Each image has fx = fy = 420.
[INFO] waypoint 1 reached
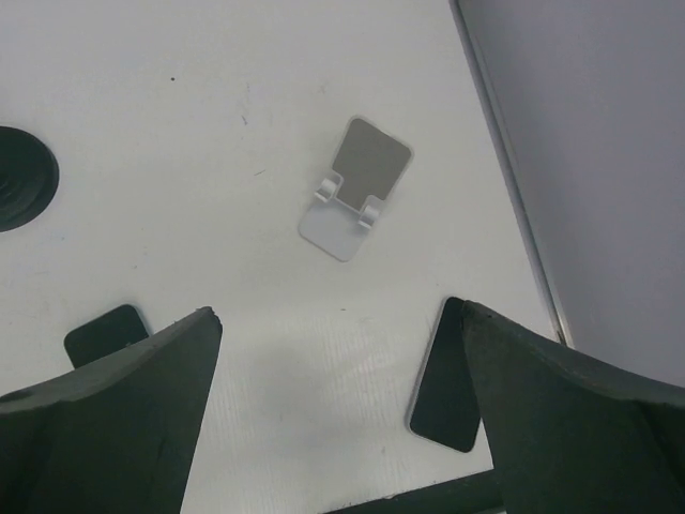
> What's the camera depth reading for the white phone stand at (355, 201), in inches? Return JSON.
{"value_in": 16.5}
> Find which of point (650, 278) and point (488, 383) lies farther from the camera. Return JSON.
{"value": "point (650, 278)"}
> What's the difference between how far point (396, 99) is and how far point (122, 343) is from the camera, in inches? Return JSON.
{"value_in": 4.6}
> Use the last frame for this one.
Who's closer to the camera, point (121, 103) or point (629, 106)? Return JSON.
{"value": "point (629, 106)"}
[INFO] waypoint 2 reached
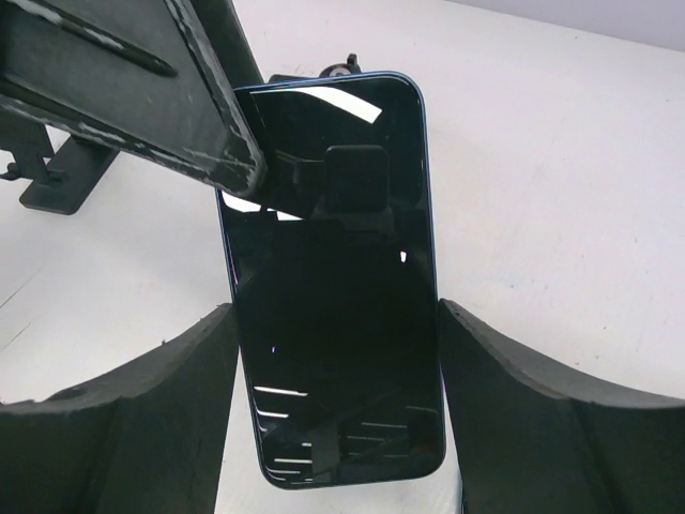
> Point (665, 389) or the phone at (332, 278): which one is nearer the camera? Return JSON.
{"value": "phone at (332, 278)"}
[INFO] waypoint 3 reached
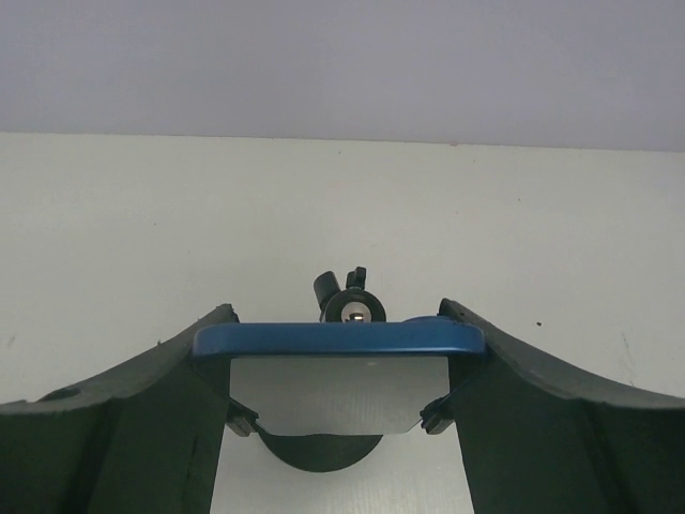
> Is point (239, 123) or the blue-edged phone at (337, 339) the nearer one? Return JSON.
{"value": "blue-edged phone at (337, 339)"}
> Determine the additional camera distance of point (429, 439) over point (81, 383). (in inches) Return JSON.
{"value_in": 9.8}
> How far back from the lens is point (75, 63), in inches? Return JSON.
{"value_in": 14.7}
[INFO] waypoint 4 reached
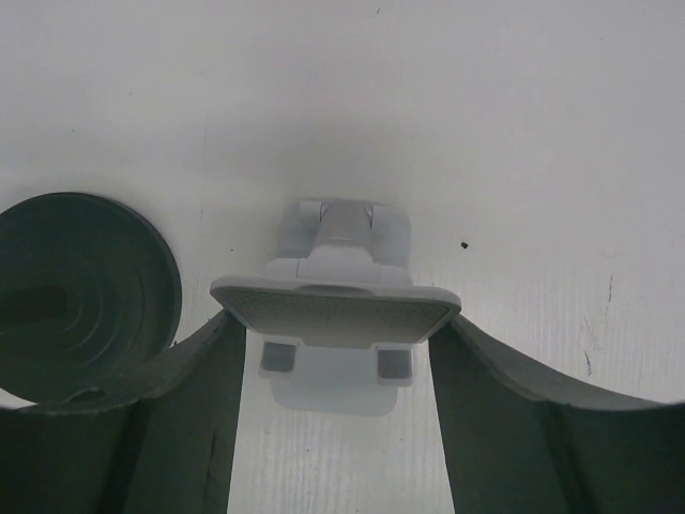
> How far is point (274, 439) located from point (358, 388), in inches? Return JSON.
{"value_in": 2.1}
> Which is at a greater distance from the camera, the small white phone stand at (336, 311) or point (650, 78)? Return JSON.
{"value": "point (650, 78)"}
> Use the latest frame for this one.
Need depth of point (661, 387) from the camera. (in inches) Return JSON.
{"value_in": 9.2}
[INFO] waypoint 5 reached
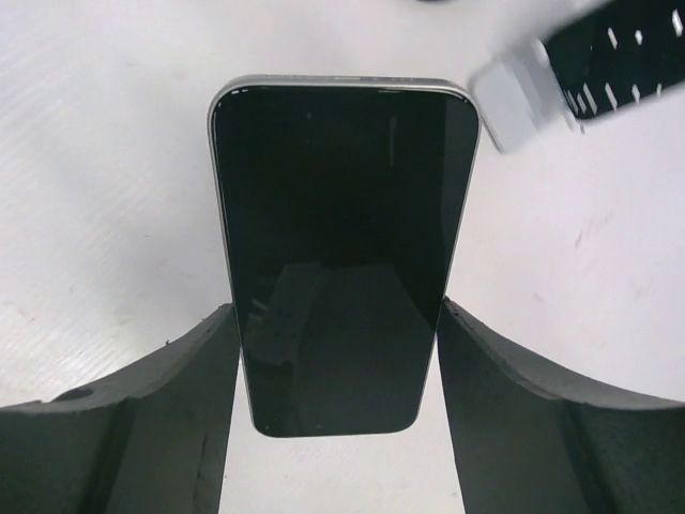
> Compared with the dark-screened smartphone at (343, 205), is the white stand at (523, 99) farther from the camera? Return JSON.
{"value": true}
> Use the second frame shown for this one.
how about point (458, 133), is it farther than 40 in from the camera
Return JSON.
{"value": false}
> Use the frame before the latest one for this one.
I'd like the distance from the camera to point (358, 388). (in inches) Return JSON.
{"value_in": 9.1}
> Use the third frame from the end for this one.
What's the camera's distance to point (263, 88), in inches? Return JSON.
{"value_in": 16.2}
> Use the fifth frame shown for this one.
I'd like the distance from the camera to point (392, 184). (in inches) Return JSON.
{"value_in": 4.5}
